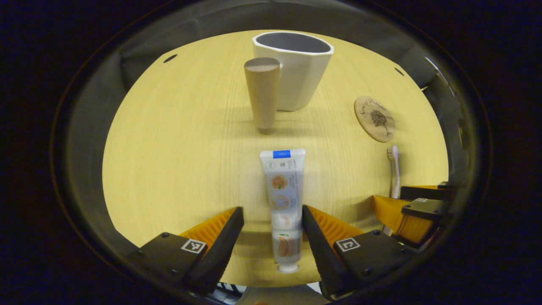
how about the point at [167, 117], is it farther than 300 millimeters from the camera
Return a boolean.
False

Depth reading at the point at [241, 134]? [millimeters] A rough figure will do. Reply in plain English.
Close to 159 millimeters.

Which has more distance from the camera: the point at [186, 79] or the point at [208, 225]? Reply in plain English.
Probably the point at [186, 79].

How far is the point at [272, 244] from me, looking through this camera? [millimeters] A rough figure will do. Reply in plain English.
Depth: 126 millimeters.

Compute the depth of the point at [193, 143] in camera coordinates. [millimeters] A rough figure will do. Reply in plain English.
Somewhere near 156 millimeters.

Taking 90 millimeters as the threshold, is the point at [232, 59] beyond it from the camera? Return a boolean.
True

